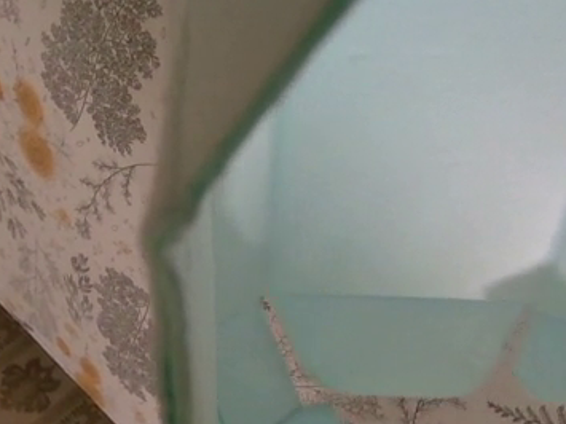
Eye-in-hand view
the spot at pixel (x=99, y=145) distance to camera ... 15.1 inches
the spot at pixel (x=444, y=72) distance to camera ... 8.8 inches
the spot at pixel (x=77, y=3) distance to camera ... 13.0 inches
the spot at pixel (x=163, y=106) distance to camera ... 13.0 inches
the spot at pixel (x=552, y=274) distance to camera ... 9.7 inches
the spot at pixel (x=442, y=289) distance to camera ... 10.8 inches
